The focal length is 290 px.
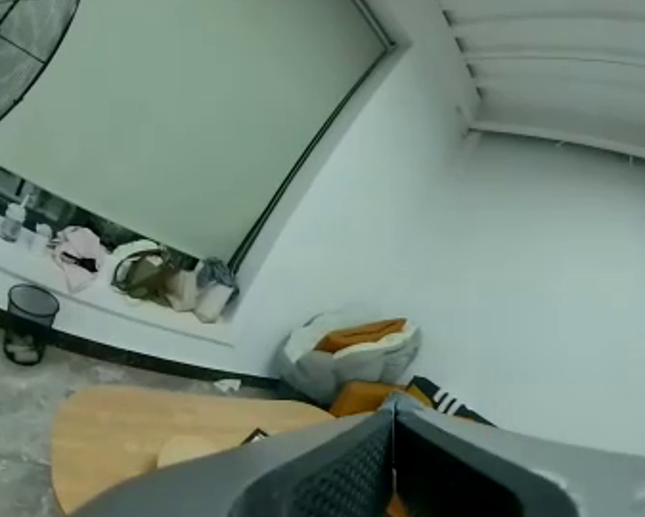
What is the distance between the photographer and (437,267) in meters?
1.983

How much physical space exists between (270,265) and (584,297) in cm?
185.8

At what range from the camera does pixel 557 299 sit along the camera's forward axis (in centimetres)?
133.6

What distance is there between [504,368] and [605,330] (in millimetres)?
639

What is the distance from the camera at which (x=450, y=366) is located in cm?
164.3

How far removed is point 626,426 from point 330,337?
5.506ft

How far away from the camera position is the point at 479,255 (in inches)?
70.80

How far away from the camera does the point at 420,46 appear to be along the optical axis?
5.461ft

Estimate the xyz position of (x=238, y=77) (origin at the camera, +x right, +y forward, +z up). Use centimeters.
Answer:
(-48.1, 143.6, 96.0)

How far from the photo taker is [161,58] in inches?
47.28

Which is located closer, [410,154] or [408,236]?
[410,154]

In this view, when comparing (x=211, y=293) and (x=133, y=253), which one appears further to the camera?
(x=211, y=293)

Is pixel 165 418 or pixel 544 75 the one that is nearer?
pixel 165 418

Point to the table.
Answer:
[125,441]

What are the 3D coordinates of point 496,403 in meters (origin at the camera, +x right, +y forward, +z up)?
(0.984, 1.360, -0.855)

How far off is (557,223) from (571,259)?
279 mm

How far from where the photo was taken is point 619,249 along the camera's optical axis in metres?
1.156

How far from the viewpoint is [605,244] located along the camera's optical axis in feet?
4.017
